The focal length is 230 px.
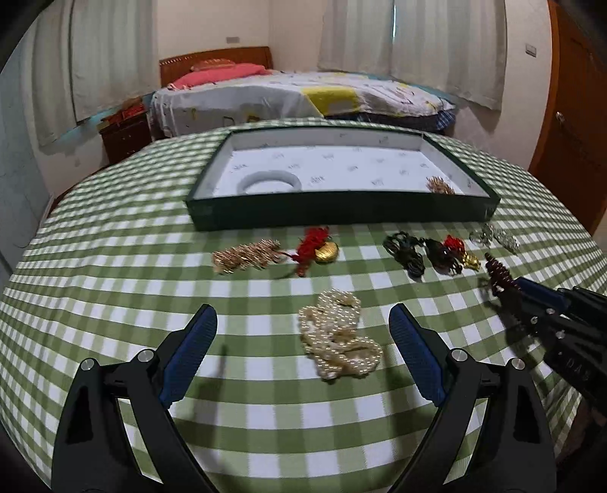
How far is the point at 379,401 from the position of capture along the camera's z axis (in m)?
0.103

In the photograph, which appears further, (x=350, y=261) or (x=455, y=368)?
(x=350, y=261)

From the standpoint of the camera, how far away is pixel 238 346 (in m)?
0.128

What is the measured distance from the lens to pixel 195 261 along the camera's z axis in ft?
0.581

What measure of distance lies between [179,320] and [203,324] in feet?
0.202

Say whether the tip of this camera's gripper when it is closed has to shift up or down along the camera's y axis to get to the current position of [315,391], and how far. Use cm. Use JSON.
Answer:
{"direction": "down", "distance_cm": 4.5}

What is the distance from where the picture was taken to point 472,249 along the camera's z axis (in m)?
0.188

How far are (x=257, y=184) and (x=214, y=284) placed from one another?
0.140m

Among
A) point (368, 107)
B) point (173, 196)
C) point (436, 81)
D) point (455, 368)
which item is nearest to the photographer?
point (455, 368)

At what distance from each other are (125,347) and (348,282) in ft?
0.557

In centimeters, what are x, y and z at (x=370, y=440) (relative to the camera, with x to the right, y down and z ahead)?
(3.4, 10.1, 8.6)

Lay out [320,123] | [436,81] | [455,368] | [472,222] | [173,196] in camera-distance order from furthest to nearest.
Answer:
[436,81] > [320,123] > [173,196] > [472,222] > [455,368]

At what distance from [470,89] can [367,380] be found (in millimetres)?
1877

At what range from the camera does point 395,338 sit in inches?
4.03

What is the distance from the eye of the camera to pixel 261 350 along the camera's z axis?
127 millimetres

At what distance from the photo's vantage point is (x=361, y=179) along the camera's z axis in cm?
27.3

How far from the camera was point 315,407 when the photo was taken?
0.335ft

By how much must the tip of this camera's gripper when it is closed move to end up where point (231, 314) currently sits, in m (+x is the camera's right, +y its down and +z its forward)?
(-0.047, 0.011, 0.014)

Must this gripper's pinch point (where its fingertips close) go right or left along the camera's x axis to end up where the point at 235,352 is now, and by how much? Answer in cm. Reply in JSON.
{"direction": "left", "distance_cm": 4.0}

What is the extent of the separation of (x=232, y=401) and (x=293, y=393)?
34mm

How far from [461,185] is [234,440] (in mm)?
367

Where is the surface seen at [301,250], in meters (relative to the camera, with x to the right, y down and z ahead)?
(-0.002, 0.004, 0.172)

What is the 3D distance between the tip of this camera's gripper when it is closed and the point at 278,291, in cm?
3.3

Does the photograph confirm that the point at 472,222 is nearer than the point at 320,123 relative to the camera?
Yes

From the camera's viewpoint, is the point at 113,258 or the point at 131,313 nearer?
the point at 131,313

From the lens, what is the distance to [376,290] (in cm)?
15.8

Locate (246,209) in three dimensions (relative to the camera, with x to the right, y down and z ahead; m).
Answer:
(-0.048, -0.030, 0.190)
